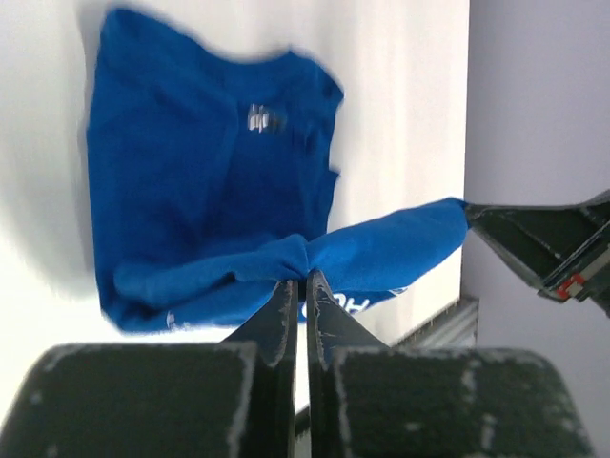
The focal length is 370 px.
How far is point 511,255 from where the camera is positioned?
0.935 feet

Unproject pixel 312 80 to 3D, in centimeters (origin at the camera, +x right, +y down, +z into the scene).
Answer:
(0.7, -14.4, 36.6)

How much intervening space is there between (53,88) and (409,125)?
0.413 metres

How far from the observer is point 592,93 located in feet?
1.855

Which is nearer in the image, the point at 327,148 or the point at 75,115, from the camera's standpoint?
the point at 75,115

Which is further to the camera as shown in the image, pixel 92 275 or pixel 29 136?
pixel 92 275

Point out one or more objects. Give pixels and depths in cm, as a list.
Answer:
- flat shirt (191,172): 30.2 cm

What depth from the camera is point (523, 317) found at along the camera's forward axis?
0.711m

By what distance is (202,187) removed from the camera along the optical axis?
30.9 cm

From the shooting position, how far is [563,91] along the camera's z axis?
590 millimetres

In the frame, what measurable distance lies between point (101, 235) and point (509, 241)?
1.001 feet

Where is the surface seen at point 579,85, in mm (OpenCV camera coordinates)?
(430, -220, 574)

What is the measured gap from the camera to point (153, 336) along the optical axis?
300mm

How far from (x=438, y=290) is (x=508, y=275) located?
0.600 ft

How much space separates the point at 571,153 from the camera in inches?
23.60

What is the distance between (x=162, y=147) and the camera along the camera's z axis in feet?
0.937

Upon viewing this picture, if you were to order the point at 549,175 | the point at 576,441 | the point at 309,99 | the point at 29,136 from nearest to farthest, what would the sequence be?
the point at 576,441
the point at 29,136
the point at 309,99
the point at 549,175

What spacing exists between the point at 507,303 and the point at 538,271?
521 millimetres
